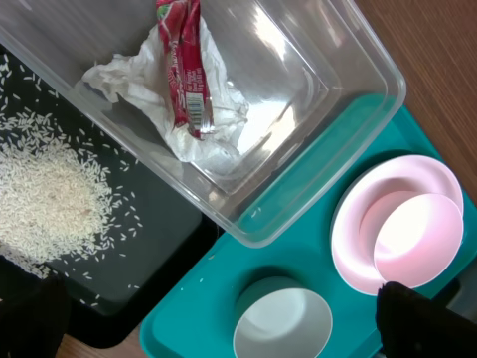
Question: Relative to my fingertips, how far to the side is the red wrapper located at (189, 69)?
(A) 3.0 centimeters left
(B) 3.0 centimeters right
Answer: A

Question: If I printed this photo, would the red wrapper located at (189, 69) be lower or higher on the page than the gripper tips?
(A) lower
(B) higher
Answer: B

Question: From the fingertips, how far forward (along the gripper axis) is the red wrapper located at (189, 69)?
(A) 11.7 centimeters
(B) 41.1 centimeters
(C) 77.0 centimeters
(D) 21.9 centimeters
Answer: D

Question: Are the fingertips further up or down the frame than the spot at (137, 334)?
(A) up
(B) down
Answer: A

